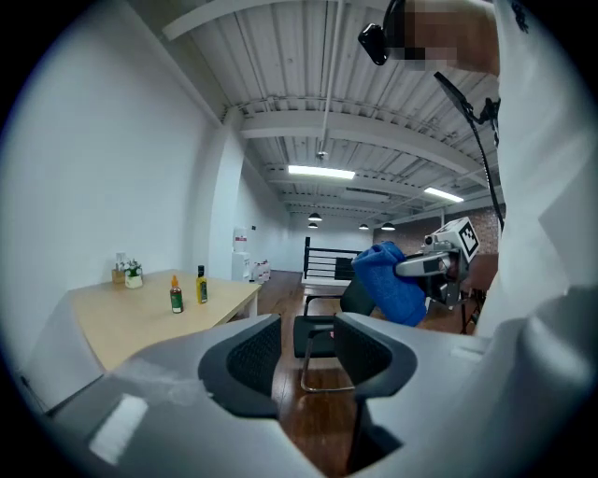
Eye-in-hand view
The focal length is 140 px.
What's the distance to the surface at 312,207 from the camera position, in centimeters? Number only. 527
What's the distance to the surface at 272,157 from the camera position, in centimeters? Number only. 293
What's the distance to the surface at 393,215 from the camera position, in centimeters? Number only. 520
What's the distance to the surface at 323,127 from the camera position, in centimeters? Number only. 149
What's the distance to the surface at 354,113 from the camera position, in centimeters? Number only. 155
What's the distance to the surface at 339,246 from the camera position, in centimeters? Number only. 520
